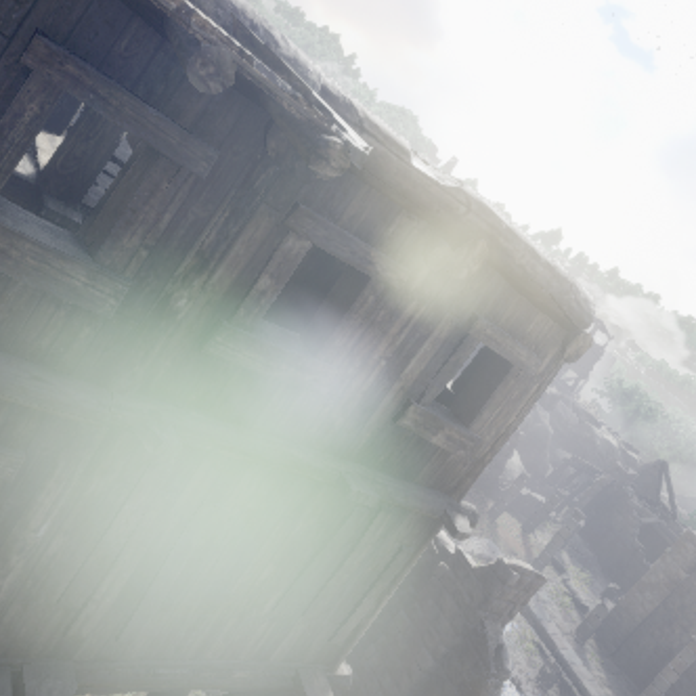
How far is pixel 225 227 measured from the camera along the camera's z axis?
511 cm

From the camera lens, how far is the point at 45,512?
18.4 feet

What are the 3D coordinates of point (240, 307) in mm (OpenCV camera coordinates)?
(-861, -349, 5503)

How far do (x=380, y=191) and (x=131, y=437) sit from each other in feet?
9.51

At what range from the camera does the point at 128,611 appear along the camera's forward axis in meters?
6.67

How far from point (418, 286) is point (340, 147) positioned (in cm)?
276

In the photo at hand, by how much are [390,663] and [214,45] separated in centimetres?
1406

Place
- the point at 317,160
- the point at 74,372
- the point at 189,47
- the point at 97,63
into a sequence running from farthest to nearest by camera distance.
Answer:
the point at 74,372 → the point at 97,63 → the point at 317,160 → the point at 189,47

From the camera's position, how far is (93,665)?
6766 millimetres

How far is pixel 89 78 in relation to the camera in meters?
4.16

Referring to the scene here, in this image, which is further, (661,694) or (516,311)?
(661,694)

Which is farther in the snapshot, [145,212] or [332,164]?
[145,212]

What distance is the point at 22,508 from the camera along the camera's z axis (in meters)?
5.57

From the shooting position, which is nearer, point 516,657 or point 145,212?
point 145,212

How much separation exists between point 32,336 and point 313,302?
4044mm

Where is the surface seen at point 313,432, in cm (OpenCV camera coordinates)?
(-32, 81, 663)

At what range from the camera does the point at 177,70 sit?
448 cm

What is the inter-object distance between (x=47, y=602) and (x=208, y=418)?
2163 mm

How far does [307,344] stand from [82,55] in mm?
3015

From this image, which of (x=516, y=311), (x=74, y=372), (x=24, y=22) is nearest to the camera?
(x=24, y=22)

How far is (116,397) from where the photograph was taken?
5.37 meters

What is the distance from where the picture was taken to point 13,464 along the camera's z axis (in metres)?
5.26

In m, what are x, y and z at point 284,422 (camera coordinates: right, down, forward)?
(-0.58, 0.68, 6.39)
